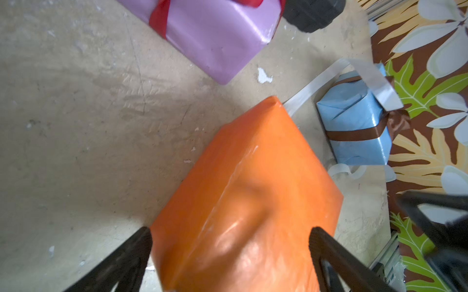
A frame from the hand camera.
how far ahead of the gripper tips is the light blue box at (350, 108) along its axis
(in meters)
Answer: Close to 0.200 meters.
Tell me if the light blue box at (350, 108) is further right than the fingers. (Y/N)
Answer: Y
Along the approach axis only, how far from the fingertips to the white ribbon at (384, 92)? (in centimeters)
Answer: 18.9 centimeters more.
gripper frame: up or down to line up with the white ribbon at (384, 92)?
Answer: Move up.
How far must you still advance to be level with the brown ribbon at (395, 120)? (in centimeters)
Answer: Roughly 22.4 centimeters.
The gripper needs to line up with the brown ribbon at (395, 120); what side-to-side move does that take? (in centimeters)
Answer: It comes to 29.8 centimeters to the right.
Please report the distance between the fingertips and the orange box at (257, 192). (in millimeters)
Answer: 29 millimeters away.
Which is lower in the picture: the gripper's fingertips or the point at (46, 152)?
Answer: In the picture, the gripper's fingertips appear lower than the point at (46, 152).
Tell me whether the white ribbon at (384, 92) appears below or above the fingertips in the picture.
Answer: The white ribbon at (384, 92) appears above the fingertips in the picture.
